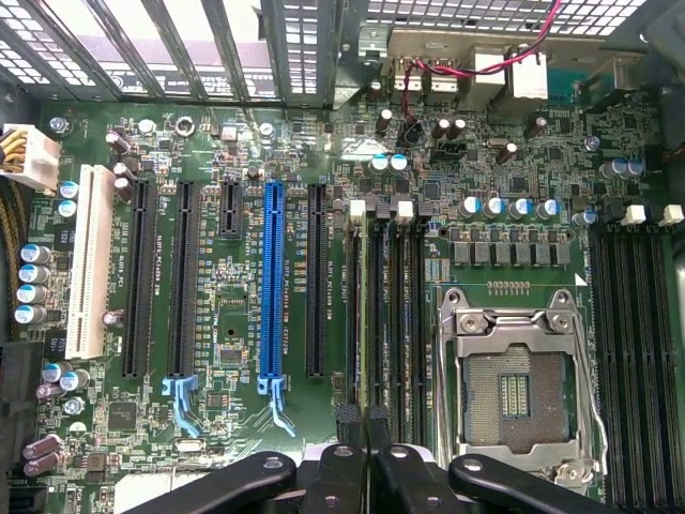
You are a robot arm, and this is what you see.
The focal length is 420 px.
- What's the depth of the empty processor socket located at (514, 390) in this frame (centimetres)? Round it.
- Close to 20 cm.
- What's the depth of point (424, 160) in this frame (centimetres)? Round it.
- Close to 22 cm.
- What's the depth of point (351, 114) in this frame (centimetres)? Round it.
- Close to 22 cm.
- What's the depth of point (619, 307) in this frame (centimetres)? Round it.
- Close to 21 cm.
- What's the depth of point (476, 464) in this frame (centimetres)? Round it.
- Close to 9 cm.
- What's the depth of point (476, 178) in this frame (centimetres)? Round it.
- Close to 22 cm.
